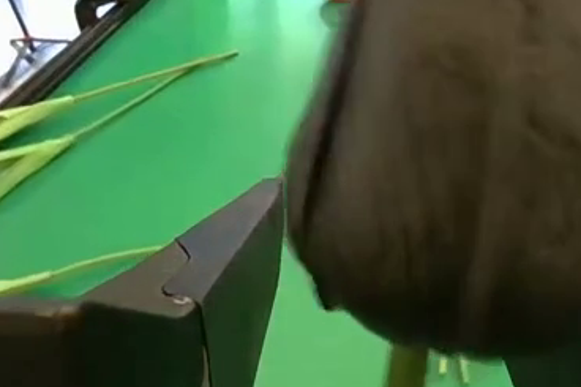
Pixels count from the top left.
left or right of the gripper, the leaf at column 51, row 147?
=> To center on the leaf at column 51, row 147, the arm must translate left.
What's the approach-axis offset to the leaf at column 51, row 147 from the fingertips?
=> Only counting the approach direction, the leaf at column 51, row 147 is forward of the fingertip plane by 33.0cm.
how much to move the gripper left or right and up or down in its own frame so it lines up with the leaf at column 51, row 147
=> To line the gripper up with the leaf at column 51, row 147 in its own frame, it should move 25.5cm left and 12.8cm down.
